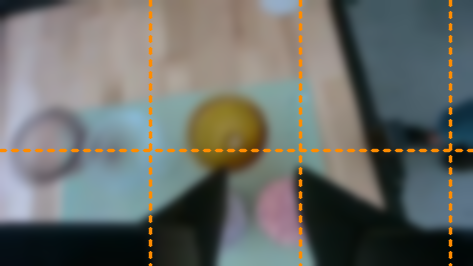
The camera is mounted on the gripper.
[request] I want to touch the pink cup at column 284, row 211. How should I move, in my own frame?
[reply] 0.033 m right, 0.087 m down, 0.089 m forward
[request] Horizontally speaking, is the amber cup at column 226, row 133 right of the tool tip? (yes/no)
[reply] no
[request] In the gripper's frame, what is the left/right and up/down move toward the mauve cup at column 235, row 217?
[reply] 0.014 m left, 0.096 m down
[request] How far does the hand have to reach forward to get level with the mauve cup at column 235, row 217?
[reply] approximately 0.091 m
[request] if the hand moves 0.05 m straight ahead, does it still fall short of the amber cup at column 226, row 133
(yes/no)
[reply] yes
